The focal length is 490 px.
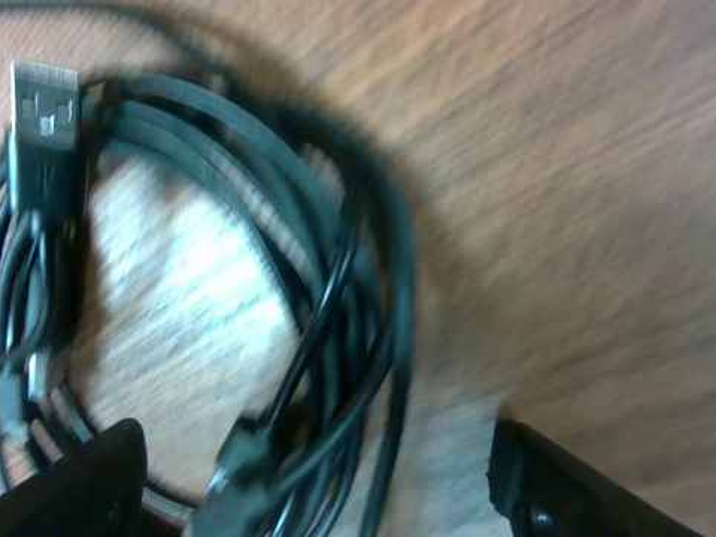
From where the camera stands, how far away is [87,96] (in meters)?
0.115

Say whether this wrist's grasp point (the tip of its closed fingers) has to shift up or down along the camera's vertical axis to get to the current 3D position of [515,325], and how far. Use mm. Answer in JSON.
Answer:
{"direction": "up", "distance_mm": 24}

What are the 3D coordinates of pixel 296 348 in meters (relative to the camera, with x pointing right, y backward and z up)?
(-0.015, -0.113, -0.019)

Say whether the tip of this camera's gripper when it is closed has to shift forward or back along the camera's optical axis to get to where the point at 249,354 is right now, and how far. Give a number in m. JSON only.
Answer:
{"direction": "forward", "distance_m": 0.023}

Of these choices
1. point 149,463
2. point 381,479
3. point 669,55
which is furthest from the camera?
point 149,463

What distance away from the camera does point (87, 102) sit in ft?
0.375

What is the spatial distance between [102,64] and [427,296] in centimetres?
9.8

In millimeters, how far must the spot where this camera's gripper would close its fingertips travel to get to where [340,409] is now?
10

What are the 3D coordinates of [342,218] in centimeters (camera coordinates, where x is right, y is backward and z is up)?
(-0.3, -9.9, 1.0)

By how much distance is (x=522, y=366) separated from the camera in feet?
0.313

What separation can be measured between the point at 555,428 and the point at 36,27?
0.158 meters

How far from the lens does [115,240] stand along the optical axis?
0.413 feet

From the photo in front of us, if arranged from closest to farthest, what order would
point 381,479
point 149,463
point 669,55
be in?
point 669,55
point 381,479
point 149,463

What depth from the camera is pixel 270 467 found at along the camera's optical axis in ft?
0.352

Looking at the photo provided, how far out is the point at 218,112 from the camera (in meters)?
0.102

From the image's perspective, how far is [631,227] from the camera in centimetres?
8.5

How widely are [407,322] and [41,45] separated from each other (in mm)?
120

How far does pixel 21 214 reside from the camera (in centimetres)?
11.8

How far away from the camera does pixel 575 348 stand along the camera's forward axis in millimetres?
91

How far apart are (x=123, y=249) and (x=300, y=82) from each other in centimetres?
6.6

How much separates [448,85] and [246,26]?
0.046m

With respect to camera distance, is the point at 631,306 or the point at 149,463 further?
the point at 149,463

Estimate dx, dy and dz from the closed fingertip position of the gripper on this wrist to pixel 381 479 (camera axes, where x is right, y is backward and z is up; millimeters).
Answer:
(11, -14, -12)

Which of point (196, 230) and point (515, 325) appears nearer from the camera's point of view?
point (515, 325)

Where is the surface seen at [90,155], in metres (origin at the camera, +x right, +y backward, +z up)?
(-0.070, -0.121, 0.029)
